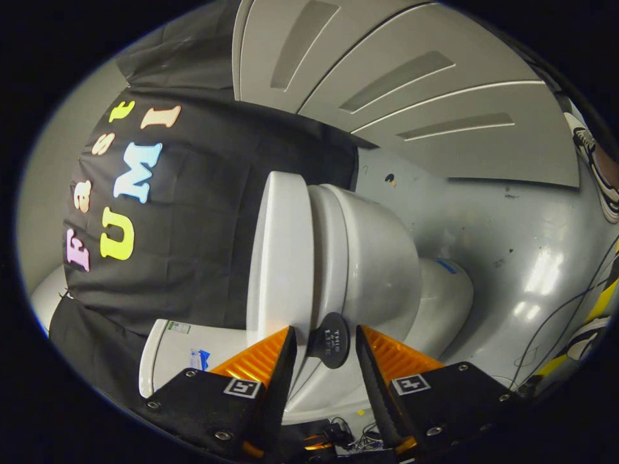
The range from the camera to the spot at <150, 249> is eight hundred ninety-three millimetres.
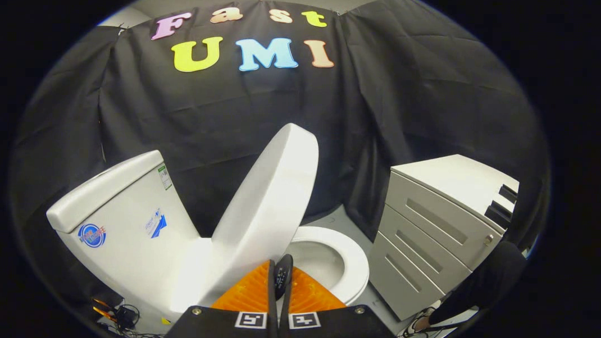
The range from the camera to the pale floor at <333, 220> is one thousand one hundred ninety-one millimetres.
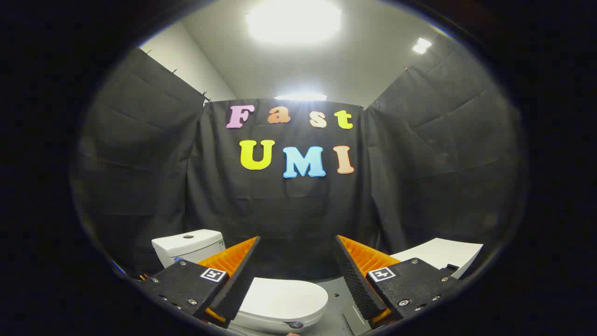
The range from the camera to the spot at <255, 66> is two thousand three hundred forty-one millimetres.
